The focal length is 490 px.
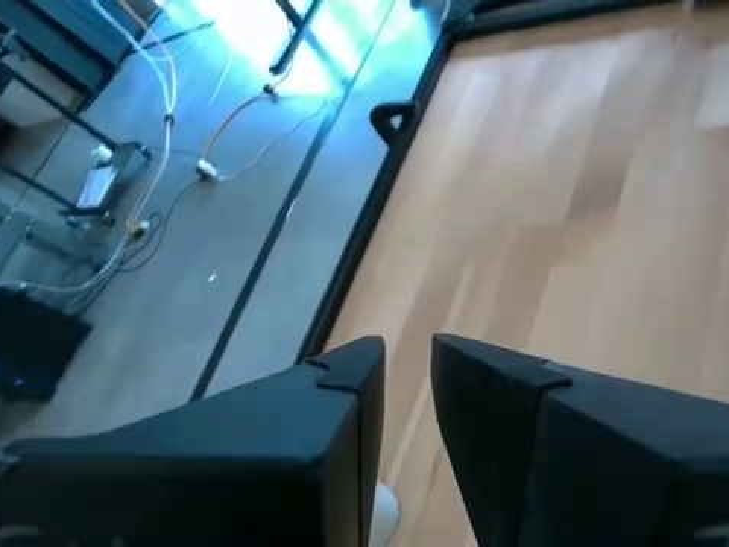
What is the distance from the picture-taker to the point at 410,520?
17.86 inches

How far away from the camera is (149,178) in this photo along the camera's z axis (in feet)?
8.21

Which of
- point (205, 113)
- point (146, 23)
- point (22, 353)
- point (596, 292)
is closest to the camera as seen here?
point (596, 292)

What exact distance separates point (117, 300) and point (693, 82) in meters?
2.21

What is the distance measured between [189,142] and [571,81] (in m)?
2.23

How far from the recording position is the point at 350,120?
1913 mm

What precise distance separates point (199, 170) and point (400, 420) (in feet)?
6.51

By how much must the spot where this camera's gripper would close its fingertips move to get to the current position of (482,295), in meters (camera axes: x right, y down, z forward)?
(0.116, 0.004, 0.413)

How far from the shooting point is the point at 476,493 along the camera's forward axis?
0.08 meters

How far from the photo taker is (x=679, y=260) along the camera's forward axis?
434 mm

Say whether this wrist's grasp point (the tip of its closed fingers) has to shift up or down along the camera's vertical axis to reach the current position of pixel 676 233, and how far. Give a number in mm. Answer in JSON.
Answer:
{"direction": "up", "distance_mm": 56}

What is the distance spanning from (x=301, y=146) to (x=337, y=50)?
0.52 metres

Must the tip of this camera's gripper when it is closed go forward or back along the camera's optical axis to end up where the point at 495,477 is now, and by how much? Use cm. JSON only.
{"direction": "back", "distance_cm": 4.0}

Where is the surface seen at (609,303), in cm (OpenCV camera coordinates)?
(22.4, 2.7, 45.0)

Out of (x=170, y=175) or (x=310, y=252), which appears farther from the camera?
(x=170, y=175)

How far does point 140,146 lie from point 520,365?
9.444ft

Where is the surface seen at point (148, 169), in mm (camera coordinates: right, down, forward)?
(-1135, -545, 2551)

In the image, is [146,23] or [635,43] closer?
[635,43]

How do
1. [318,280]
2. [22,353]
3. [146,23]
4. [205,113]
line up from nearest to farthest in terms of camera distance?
[318,280] < [22,353] < [205,113] < [146,23]

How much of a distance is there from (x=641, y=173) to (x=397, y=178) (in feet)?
0.96

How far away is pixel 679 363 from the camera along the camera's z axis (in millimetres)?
398

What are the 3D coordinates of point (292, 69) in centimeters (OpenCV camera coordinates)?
(-33.9, -95.5, 229.4)

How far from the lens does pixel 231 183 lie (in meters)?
2.12

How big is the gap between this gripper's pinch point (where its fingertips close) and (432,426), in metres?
0.40

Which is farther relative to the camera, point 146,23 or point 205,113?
point 146,23

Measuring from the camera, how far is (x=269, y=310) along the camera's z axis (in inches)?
66.57

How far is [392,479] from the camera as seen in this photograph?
1.579 feet
